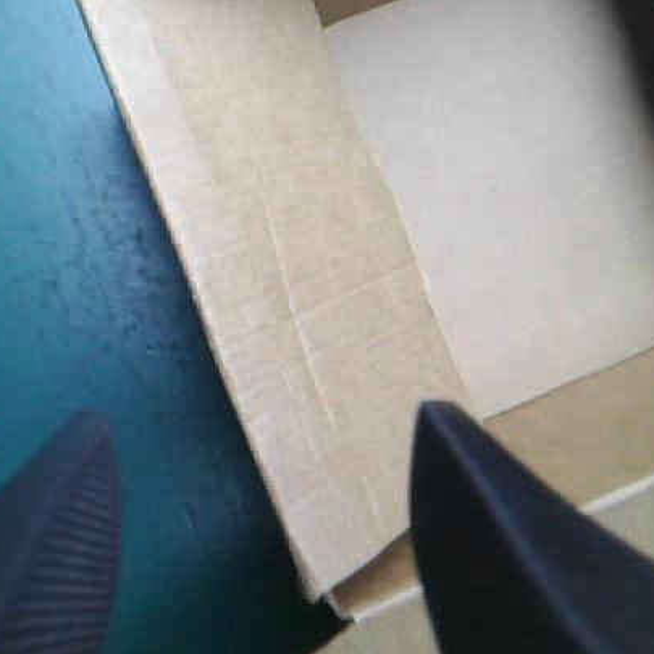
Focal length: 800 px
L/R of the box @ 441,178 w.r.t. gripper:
right
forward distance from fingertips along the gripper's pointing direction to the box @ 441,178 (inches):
8.9
